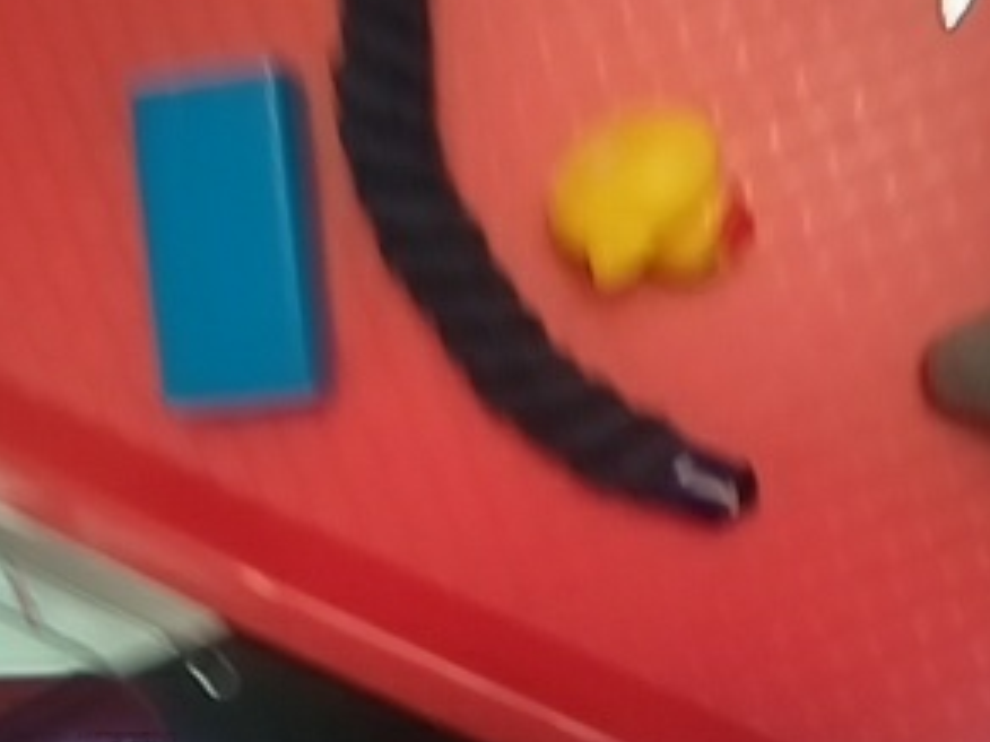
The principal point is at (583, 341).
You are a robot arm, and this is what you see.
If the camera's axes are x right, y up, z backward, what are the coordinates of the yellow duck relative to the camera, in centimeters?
1.0, 2.3, -18.8
